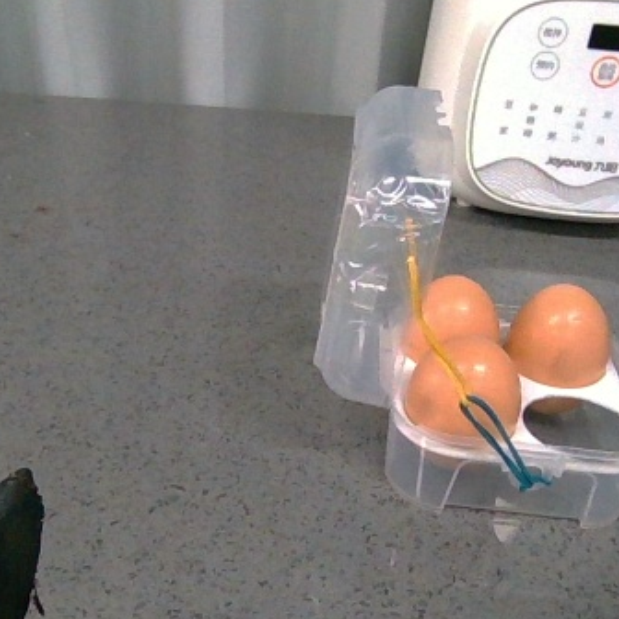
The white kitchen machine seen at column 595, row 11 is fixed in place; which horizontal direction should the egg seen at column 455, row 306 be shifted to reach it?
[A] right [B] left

A

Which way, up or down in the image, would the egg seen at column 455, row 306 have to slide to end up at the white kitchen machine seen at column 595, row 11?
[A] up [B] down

A

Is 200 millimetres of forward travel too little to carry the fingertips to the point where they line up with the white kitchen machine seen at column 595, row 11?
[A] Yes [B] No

A

